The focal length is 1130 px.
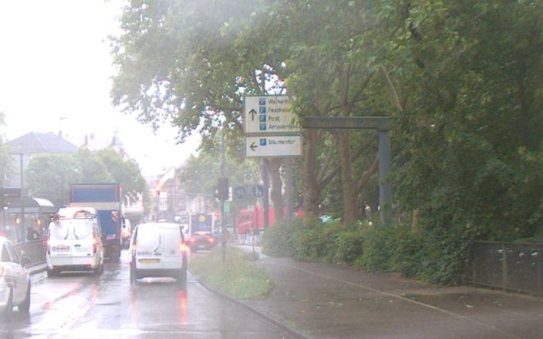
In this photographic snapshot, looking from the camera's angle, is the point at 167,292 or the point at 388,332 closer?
the point at 388,332

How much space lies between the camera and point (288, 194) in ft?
193

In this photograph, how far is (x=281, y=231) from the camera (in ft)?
195

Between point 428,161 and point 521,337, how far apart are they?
603 inches

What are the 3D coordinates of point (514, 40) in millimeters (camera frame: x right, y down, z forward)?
(5134, -2607, 24660)

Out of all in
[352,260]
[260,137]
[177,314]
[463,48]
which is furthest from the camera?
[352,260]

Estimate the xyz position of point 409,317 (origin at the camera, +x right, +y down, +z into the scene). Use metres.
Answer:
(2.14, 2.19, 17.70)

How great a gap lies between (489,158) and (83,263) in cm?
2010

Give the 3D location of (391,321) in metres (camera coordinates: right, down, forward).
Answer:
(1.84, 2.24, 17.58)

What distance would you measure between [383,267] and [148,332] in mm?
7263

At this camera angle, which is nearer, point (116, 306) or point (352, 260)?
point (352, 260)

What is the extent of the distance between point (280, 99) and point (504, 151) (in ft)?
38.7

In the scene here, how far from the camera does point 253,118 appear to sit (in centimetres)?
3617

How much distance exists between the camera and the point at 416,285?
2718cm

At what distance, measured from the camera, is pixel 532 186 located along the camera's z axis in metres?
24.0

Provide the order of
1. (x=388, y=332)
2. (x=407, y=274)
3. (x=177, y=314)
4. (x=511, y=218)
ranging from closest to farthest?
(x=388, y=332), (x=511, y=218), (x=407, y=274), (x=177, y=314)

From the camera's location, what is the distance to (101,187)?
57.2 m

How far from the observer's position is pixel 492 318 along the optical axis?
17407mm

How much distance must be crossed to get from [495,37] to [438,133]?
108 inches

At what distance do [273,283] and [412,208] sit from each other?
4408 mm

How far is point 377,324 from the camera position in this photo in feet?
55.8

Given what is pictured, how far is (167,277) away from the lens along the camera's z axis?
34.1m
